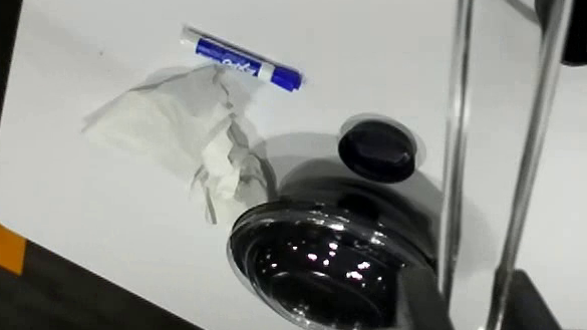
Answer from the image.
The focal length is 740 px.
distance camera to the black lidded bowl near <331, 266>: 751 mm
the spot at <284, 182> depth from viewpoint: 852 mm
camera depth of the spot at <559, 135>: 656 mm
the blue marker near <247, 64> depth from viewpoint: 712 mm
measured depth of the spot at <166, 279>: 1169 mm
estimated depth of the spot at <95, 47>: 782 mm
depth reading for the spot at <47, 240>: 1196 mm
the blue marker near <247, 64> to the spot at <170, 236> dist: 417 mm
